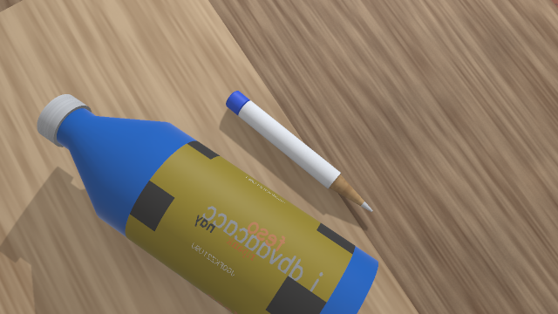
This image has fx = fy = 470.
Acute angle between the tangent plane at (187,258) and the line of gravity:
49 deg
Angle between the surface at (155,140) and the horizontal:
33 deg
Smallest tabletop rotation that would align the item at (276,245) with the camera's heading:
55 deg
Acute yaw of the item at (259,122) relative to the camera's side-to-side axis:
40 deg
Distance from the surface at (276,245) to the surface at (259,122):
9.9 cm
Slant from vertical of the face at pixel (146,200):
74 deg
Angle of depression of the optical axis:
77 deg
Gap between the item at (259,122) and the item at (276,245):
3.0 cm
